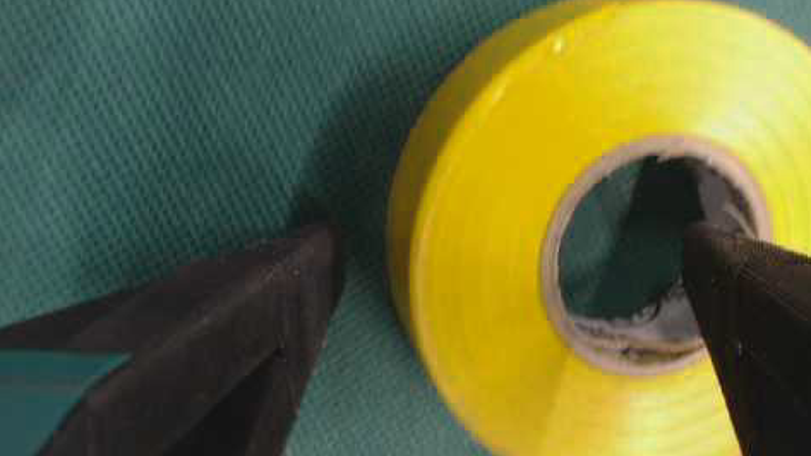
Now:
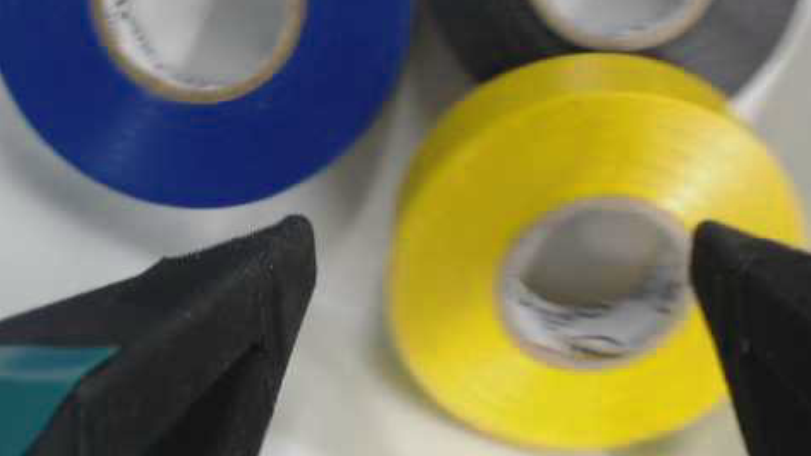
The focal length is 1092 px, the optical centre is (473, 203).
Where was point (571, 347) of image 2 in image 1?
moved
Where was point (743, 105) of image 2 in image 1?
out of view
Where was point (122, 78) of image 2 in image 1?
out of view
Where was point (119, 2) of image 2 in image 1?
out of view
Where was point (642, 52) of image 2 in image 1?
out of view
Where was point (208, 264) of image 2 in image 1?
on the gripper
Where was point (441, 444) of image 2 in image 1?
out of view
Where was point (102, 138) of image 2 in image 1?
out of view
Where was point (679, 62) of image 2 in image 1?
out of view
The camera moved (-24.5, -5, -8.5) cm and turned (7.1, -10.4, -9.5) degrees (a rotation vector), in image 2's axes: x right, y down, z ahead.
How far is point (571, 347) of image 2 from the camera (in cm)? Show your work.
Same point in image 1: it moved, so can't triangulate
Depth by eye ≈ 20.0 cm
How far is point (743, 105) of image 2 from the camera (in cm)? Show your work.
Same point in image 1: out of view, so can't triangulate
Depth by eye ≈ 21.8 cm
